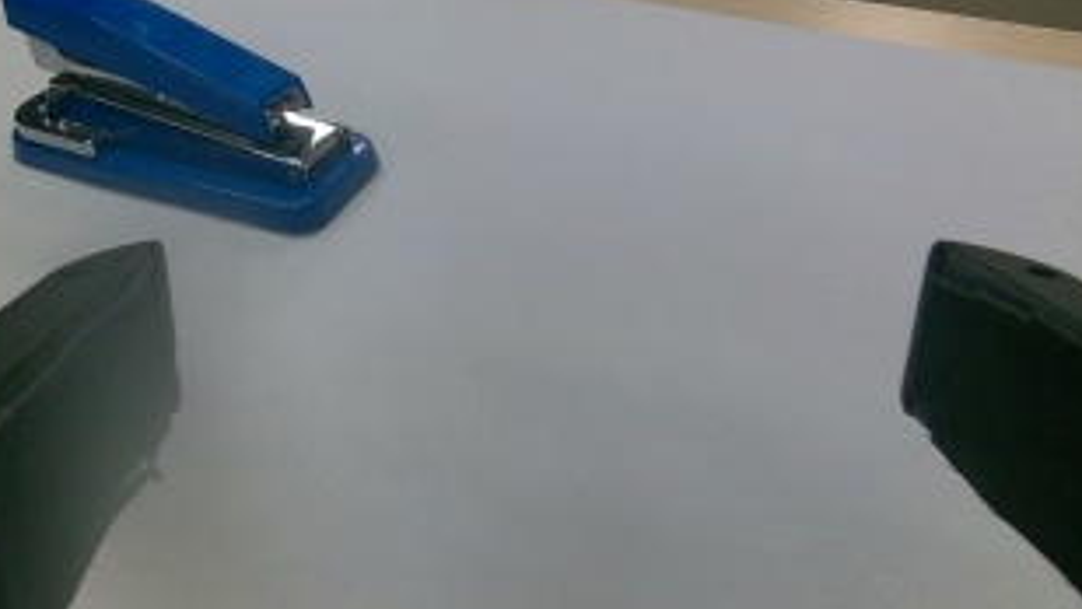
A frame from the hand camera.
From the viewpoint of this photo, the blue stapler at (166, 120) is 25.5 centimetres away.
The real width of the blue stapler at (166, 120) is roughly 5.8 centimetres.
